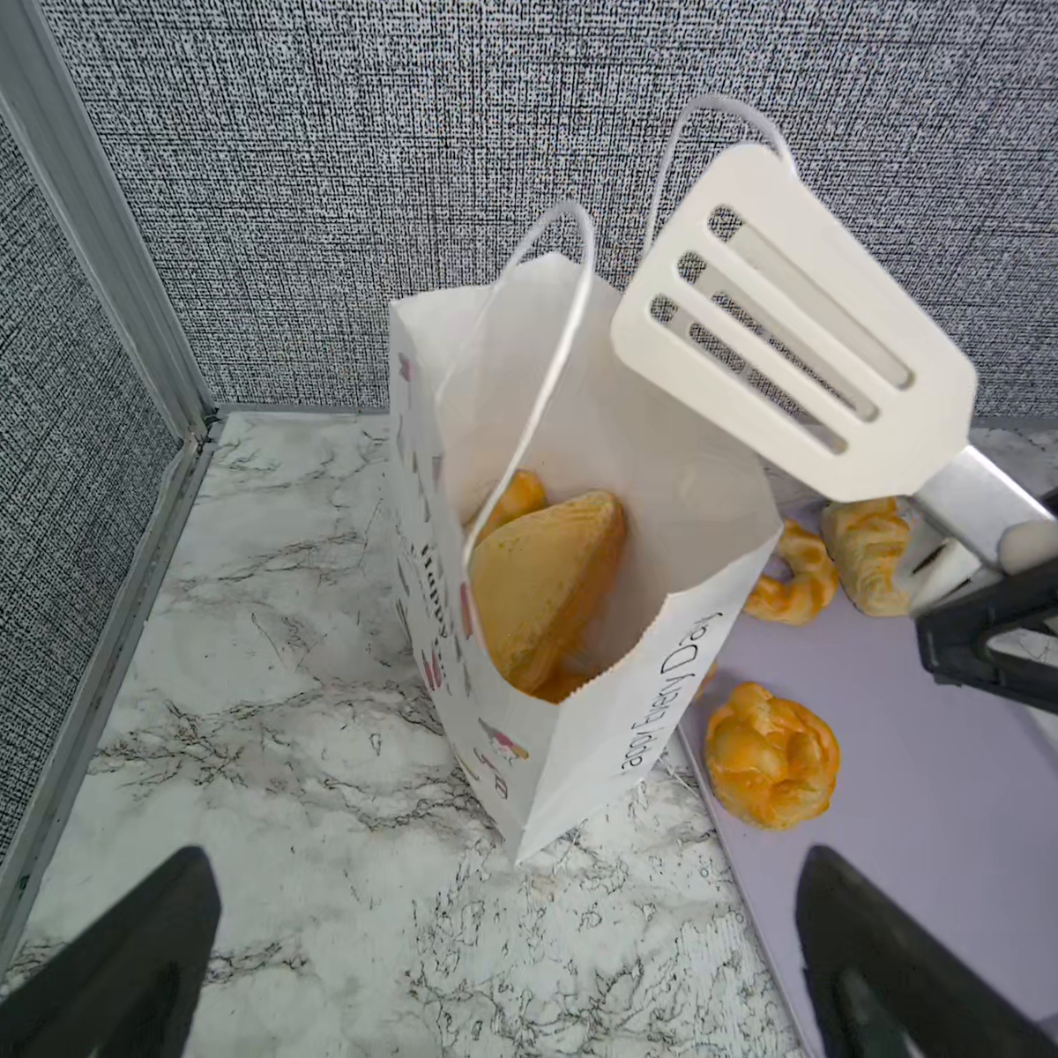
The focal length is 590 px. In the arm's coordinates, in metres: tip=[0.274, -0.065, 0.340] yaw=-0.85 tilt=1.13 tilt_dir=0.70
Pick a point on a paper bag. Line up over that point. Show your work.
Paper bag: at (477, 343)
Where the gripper would land: (480, 995)
Gap right in the picture ≈ -0.005 m
Gap up in the picture ≈ 0.273 m
Picture right, in the arm's axes = (cos(yaw), sin(yaw)) = (cos(-0.85), sin(-0.85)) = (0.660, -0.751)
Picture up, in the arm's axes = (-sin(yaw), cos(yaw)) = (0.751, 0.660)
Move = gap right × picture right + gap up × picture up = -0.005 × (0.660, -0.751) + 0.273 × (0.751, 0.660) = (0.202, 0.184) m
Goal = tip + move = (0.274, -0.065) + (0.202, 0.184) = (0.476, 0.119) m
Length of the move = √(0.202² + 0.184²) = 0.273 m
Lined up to begin with (within 0.02 m)? 0.273 ≥ 0.02, so no
